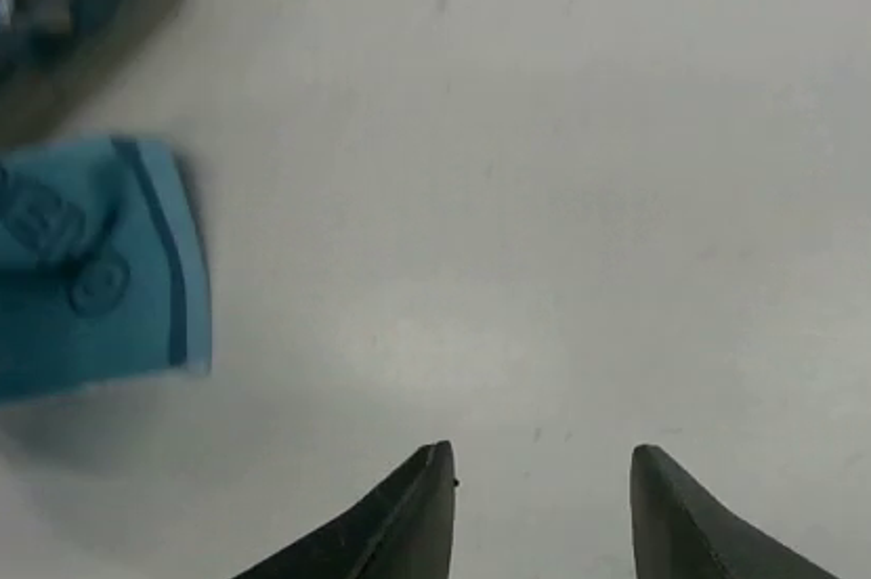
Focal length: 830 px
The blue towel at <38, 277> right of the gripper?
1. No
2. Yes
1. No
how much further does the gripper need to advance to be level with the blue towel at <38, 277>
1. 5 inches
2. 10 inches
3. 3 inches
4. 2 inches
2. 10 inches
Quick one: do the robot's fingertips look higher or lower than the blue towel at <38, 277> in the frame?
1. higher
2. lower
2. lower
